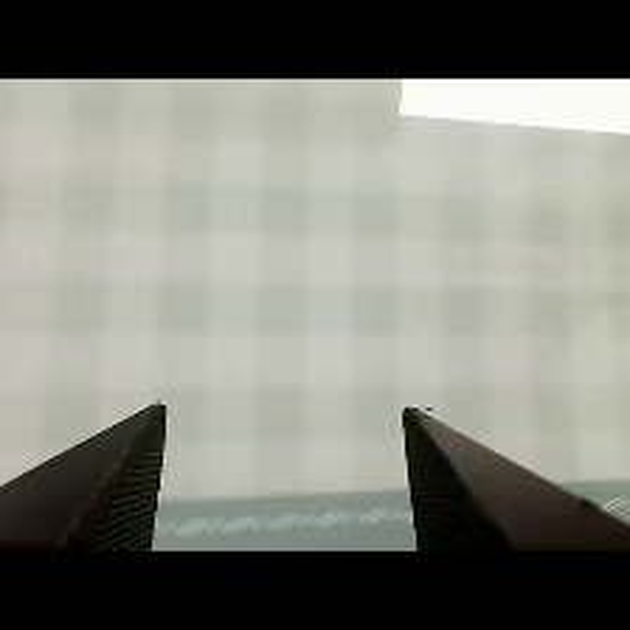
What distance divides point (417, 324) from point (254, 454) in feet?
0.564

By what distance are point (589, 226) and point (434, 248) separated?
0.499 feet

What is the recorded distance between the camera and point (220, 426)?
0.515 metres

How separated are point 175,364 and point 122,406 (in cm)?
5.0

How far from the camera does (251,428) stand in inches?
20.47

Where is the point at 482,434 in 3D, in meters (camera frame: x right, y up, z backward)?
(0.155, -0.089, -0.554)

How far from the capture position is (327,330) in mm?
546

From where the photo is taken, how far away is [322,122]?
570 mm

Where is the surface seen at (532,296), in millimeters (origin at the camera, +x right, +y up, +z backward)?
(209, 26, -587)

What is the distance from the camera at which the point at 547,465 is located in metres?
0.562

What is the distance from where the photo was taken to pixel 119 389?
0.504m

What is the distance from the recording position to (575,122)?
619 mm

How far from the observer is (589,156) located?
2.026ft

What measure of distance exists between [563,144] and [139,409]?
0.440 m

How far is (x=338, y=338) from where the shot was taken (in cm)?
54.7

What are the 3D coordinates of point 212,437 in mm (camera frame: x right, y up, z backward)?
(-61, -84, -513)

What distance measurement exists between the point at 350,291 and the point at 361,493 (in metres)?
0.162

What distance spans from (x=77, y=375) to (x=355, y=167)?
11.09 inches
